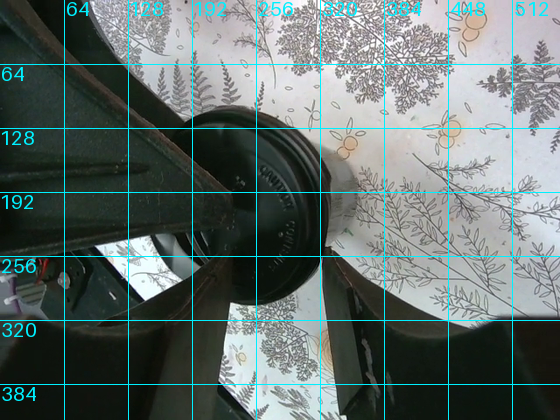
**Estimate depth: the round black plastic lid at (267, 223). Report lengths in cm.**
Estimated at 13.9 cm.

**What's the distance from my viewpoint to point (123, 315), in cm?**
8.0 cm from the camera.

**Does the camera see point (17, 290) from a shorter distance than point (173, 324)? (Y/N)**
N

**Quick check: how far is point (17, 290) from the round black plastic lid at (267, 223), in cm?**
Best guess: 46.7 cm.

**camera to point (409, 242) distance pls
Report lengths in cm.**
Point (409, 242) sits about 21.8 cm away.

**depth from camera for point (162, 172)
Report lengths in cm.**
About 11.3 cm.

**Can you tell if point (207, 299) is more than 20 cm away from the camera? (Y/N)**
N

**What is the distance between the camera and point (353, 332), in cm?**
8.8 cm, roughly.

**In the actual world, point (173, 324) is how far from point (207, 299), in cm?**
My estimate is 2.8 cm.

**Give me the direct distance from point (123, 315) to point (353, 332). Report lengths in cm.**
approx 5.6 cm

